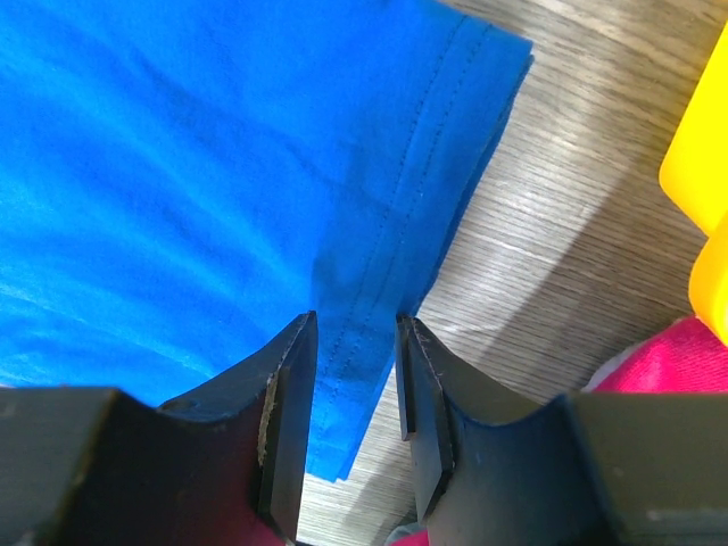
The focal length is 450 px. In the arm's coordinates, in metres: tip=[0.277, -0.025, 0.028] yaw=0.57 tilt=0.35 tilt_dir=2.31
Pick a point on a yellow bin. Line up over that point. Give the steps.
Yellow bin: pixel (694, 171)
Going straight down, the gripper lands at: (359, 312)
Gap right in the picture ≈ 0.084 m
Gap up in the picture ≈ 0.058 m
Picture right, in the arm's axes = (cos(yaw), sin(yaw)) = (cos(0.57), sin(0.57)) = (0.842, 0.540)
Picture up, in the arm's axes = (-sin(yaw), cos(yaw)) = (-0.540, 0.842)
Move = gap right · picture right + gap up · picture up = 0.084 · (0.842, 0.540) + 0.058 · (-0.540, 0.842) = (0.039, 0.094) m
Goal = tip + move = (0.277, -0.025) + (0.039, 0.094) = (0.316, 0.069) m
Distance to move = √(0.039² + 0.094²) = 0.102 m
Already lined up (within 0.02 m)? 0.102 ≥ 0.02, so no
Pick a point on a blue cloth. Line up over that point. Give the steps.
Blue cloth: pixel (225, 167)
Going straight down, the gripper lands at: (359, 312)
Gap right in the picture ≈ -0.040 m
Gap up in the picture ≈ 0.051 m
Picture right, in the arm's axes = (cos(yaw), sin(yaw)) = (cos(0.57), sin(0.57)) = (0.842, 0.540)
Picture up, in the arm's axes = (-sin(yaw), cos(yaw)) = (-0.540, 0.842)
Move = gap right · picture right + gap up · picture up = -0.040 · (0.842, 0.540) + 0.051 · (-0.540, 0.842) = (-0.061, 0.021) m
Goal = tip + move = (0.277, -0.025) + (-0.061, 0.021) = (0.216, -0.004) m
Distance to move = √((-0.061)² + 0.021²) = 0.065 m
Already lined up (within 0.02 m)? 0.065 ≥ 0.02, so no
